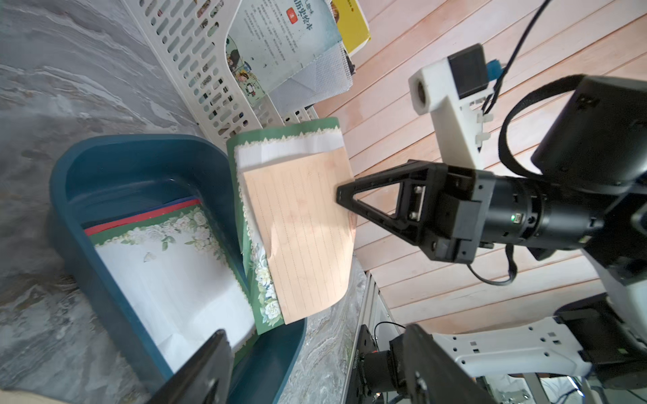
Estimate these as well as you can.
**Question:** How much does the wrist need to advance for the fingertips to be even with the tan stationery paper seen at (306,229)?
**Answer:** around 0.104 metres

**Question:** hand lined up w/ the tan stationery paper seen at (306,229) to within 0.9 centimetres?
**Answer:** no

